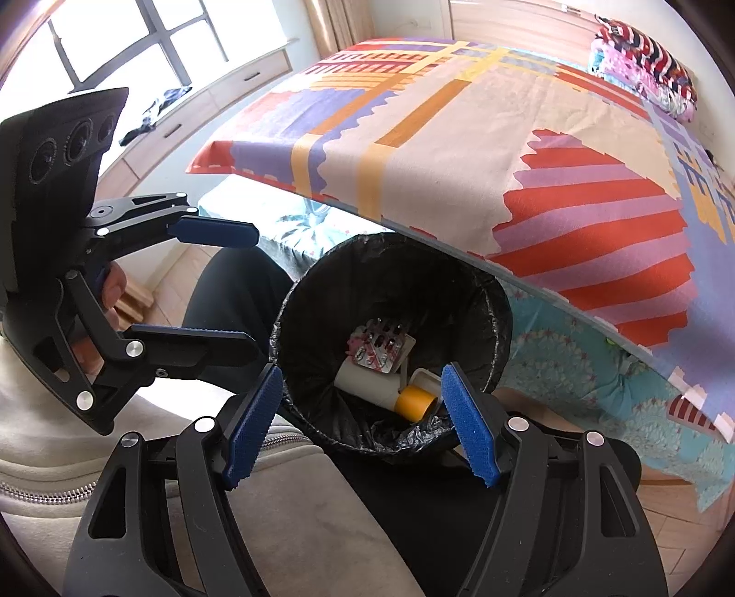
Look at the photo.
(1) Estimate depth: the spot at (435,420). In m, please. Return JSON.
Solution: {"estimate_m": 0.232}
(2) Which would the camera see as farther away: the spot at (371,184) or the spot at (274,116)? Return JSON.
Solution: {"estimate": "spot at (274,116)"}
(3) Taking 0.2m as the threshold, is the spot at (314,138) beyond it from the camera? Return JSON.
Solution: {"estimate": true}
(4) Quick check: how far is the spot at (371,184) from the spot at (466,384)? In m, please. Return JSON.
Solution: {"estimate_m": 0.189}
